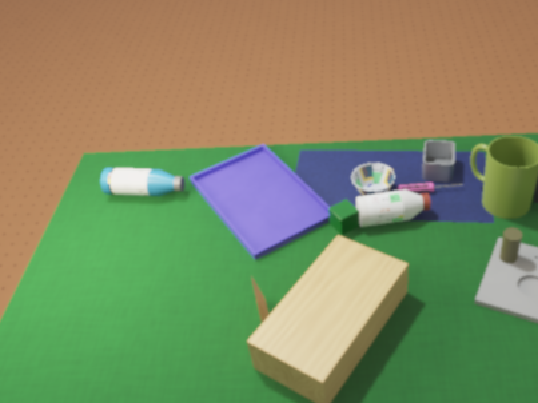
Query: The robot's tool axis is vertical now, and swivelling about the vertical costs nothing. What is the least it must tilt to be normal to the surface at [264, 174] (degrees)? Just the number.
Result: 0
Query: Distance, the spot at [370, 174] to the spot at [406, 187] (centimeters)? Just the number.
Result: 8.0
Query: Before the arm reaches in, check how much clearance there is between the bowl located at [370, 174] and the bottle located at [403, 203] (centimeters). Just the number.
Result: 1.1
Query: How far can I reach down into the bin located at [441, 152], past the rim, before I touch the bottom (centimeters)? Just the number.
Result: 4.0
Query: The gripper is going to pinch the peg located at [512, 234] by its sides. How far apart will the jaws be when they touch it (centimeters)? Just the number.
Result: 3.0
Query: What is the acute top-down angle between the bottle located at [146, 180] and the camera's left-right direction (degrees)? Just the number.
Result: 12
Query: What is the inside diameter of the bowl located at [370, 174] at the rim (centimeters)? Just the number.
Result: 8.0
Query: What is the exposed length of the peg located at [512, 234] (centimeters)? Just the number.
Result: 5.6
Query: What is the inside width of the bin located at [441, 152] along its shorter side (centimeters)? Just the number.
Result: 5.3
